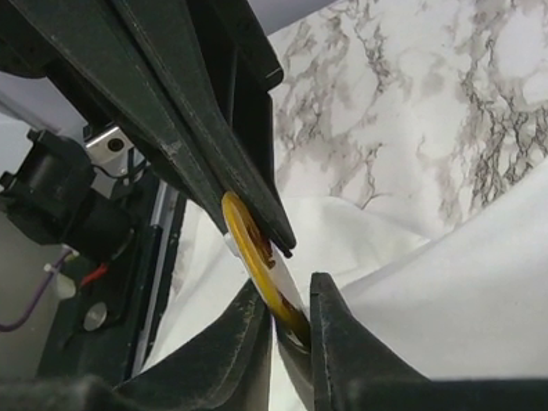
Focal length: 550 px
(1) Between the brooch @ 253,244 and the spot at pixel 512,126, which is nearer the lens?
Solution: the brooch @ 253,244
(2) Can you estimate how far the brooch @ 253,244 is from the spot at pixel 266,356?
Solution: 3.0 centimetres
(3) At what distance from the camera does the spot at pixel 454,276 appear?
Solution: 20.2 centimetres
(4) Tell me how far into the scene the spot at pixel 475,139 sits, measured from the camera.
Solution: 40.4 centimetres
(5) Could you check if the spot at pixel 407,163 is closer to the camera than 30 centimetres?
Solution: no
